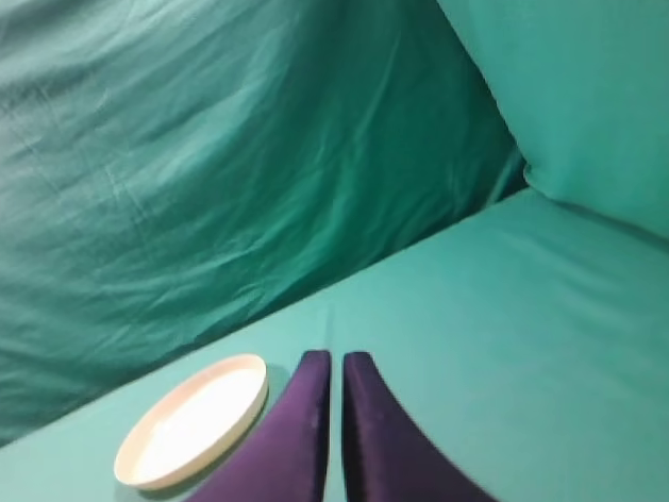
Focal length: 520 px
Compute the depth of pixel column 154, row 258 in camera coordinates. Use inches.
It's roughly 30.9 inches from the lens.

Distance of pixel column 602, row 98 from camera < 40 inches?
yes

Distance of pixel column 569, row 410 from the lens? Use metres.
The depth is 0.354 metres.

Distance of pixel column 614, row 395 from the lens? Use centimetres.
Pixel column 614, row 395 sits about 34.7 centimetres away.

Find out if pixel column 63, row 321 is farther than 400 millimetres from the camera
yes

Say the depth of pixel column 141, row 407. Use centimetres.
73.5 centimetres, roughly.

